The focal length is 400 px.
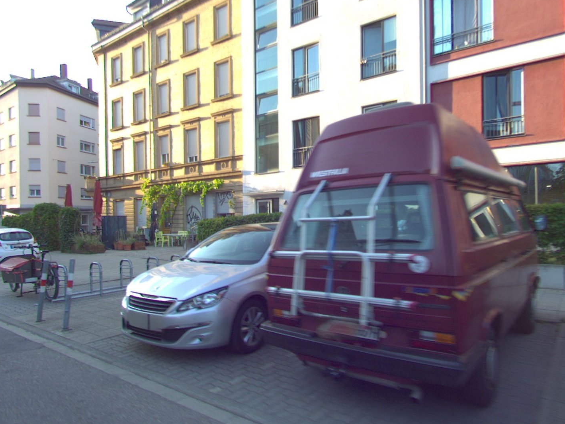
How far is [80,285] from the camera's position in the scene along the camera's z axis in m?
9.64

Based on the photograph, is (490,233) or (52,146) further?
(52,146)

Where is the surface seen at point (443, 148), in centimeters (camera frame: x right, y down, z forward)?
(122, -47, 303)

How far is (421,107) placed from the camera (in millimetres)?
3350

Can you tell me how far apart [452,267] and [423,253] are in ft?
0.72

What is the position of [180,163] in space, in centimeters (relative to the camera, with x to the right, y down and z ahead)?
(-663, -309, 2597)

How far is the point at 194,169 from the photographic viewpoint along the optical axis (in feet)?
82.5

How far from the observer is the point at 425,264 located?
2629 mm

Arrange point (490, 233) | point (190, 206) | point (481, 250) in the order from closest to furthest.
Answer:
point (490, 233)
point (481, 250)
point (190, 206)

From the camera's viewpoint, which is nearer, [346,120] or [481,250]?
[346,120]

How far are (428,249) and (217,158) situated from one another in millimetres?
21651

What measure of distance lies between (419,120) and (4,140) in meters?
54.0

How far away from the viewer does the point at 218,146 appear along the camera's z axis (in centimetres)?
2401

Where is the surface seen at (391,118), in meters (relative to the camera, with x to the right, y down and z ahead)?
(0.92, -0.77, 3.39)

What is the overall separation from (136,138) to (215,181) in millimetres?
9467

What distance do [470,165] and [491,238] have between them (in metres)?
1.22

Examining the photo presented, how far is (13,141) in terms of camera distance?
45.5 metres

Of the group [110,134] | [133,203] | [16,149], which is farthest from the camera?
[16,149]

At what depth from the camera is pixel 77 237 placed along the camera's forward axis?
20.5 meters

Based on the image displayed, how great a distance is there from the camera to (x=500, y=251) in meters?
4.98

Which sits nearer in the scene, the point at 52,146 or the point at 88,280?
the point at 88,280

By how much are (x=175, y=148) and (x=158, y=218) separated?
15.3ft

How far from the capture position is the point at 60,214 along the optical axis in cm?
2078
